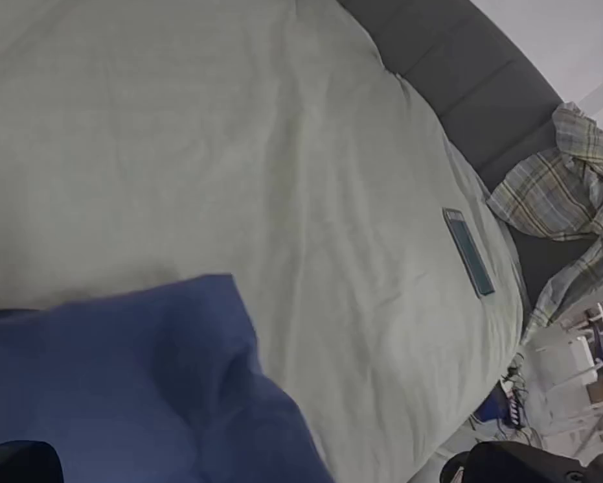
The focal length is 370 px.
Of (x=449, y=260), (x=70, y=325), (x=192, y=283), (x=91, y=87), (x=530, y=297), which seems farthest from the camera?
(x=530, y=297)

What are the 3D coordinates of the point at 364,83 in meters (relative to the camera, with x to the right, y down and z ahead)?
(0.128, -0.306, 0.674)

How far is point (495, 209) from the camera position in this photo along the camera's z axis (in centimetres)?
70.4

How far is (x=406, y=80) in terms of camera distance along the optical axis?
0.861 metres

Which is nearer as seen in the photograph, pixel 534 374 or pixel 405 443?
pixel 405 443

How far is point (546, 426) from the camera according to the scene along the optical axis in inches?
68.88

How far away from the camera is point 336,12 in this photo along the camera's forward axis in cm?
87.7

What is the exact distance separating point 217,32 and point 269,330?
40.6 centimetres

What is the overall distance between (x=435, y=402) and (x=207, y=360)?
0.282 m

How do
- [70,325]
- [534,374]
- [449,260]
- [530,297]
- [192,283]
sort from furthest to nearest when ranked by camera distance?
[534,374] > [530,297] > [449,260] > [192,283] > [70,325]

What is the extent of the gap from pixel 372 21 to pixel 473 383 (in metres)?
0.921

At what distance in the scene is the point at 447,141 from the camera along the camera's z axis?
29.84 inches

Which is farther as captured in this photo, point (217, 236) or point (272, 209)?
point (272, 209)

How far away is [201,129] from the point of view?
13.06 inches

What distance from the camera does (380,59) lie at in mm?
864

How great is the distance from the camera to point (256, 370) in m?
0.222

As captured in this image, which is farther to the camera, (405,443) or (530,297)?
(530,297)

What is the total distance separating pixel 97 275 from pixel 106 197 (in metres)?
0.061

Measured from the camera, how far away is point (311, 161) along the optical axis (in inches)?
16.52

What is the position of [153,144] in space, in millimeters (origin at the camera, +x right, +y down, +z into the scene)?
(-122, -83, 287)

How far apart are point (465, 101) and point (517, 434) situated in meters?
1.594

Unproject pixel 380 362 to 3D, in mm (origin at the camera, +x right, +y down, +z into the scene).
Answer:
(77, 114, 335)

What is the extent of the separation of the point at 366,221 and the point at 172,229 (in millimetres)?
246
